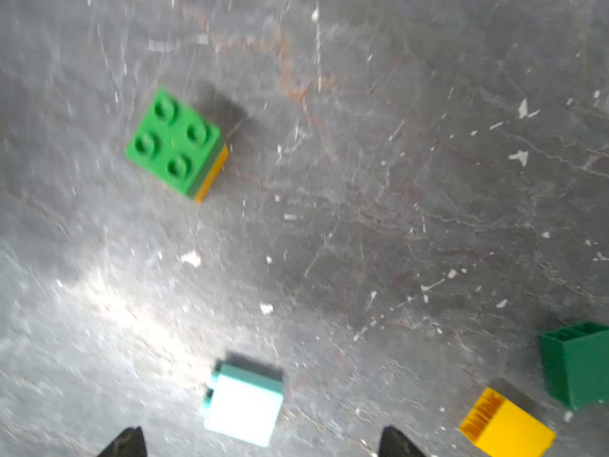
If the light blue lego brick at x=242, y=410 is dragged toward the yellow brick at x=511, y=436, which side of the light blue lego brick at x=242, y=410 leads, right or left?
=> right
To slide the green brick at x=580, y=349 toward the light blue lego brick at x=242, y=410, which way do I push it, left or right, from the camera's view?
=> left
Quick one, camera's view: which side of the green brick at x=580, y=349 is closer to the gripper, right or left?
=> left
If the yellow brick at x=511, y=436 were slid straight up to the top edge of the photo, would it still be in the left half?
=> no
